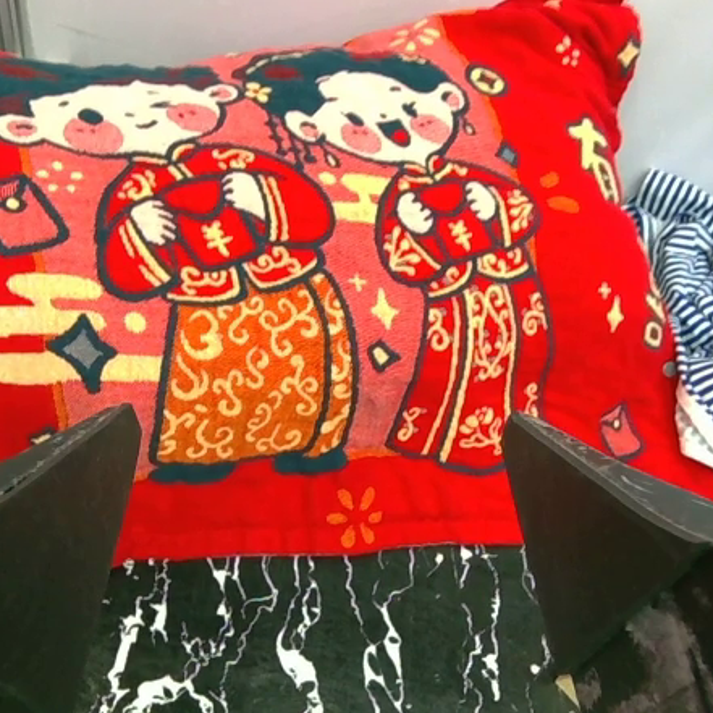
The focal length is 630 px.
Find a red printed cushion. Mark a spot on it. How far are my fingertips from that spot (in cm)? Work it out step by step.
Where the fingertips would meet: pixel (324, 430), depth ≈ 14.9 cm
Red printed cushion: pixel (332, 261), depth ≈ 37.8 cm
Ahead = object depth - fingertip depth = 37.8 - 14.9 = 22.9 cm
Right of the fingertips ≈ 0.2 cm
Down from the fingertips ≈ -7.2 cm
Total distance = √(ahead² + right² + down²) = √(22.9² + 0.2² + (-7.2)²) = 24.0 cm
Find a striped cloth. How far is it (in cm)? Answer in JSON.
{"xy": [702, 238], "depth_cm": 64.0}
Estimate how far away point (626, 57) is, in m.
0.537
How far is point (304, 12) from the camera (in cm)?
58.4
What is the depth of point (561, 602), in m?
0.115
